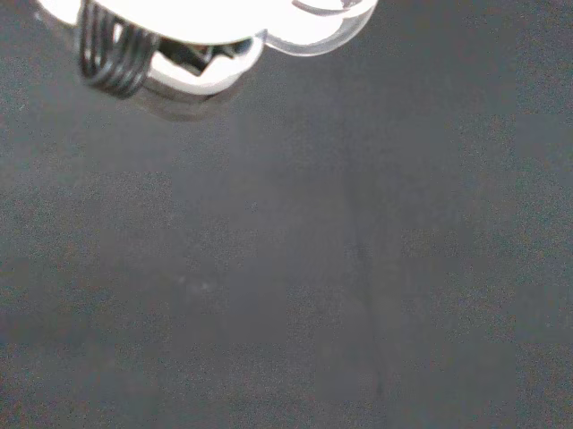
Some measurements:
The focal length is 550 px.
> The spot at [48, 169]: less than 20 centimetres from camera?
no
> Roughly how much farther back than the spot at [121, 383] is the spot at [390, 180] (cm)?
11.8
> what depth is the spot at [155, 187] at
Use cm.
33.3
> Find the difference in distance from the camera, the spot at [391, 104] versus the spot at [312, 274]. Use cm.
10.0
> depth of the spot at [2, 351]
Use cm.
26.3
